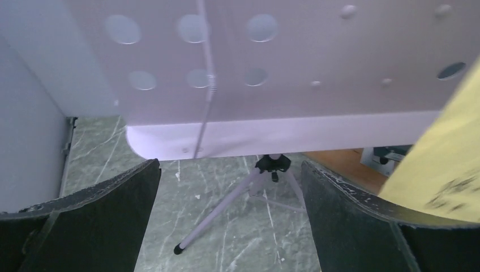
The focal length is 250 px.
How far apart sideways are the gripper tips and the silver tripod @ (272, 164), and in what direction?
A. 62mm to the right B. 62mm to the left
A
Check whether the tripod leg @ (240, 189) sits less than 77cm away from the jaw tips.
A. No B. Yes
B
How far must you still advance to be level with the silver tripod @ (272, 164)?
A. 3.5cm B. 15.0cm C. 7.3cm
B
